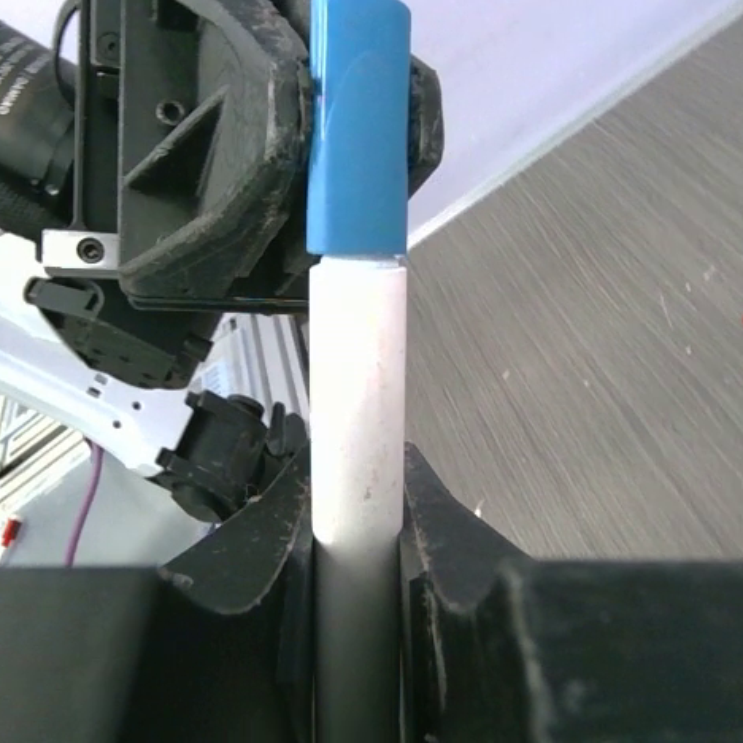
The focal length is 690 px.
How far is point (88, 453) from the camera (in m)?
0.859
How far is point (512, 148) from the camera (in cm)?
76.7
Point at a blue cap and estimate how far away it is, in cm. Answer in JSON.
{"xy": [362, 19], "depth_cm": 8.6}
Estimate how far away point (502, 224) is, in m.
0.660
